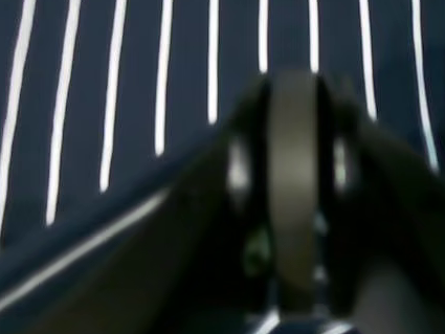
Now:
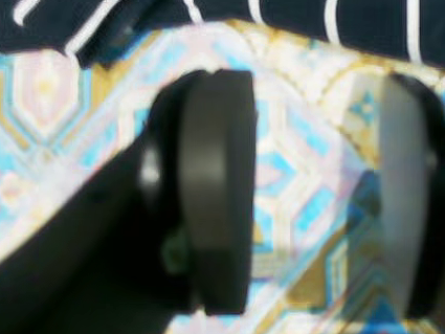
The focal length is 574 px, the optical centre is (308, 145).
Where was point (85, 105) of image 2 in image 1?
out of view
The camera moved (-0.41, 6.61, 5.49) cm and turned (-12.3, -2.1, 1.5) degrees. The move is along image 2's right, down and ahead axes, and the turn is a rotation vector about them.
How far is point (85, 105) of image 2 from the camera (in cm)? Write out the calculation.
In image 1: out of view, so can't triangulate
Depth ≈ 21.5 cm
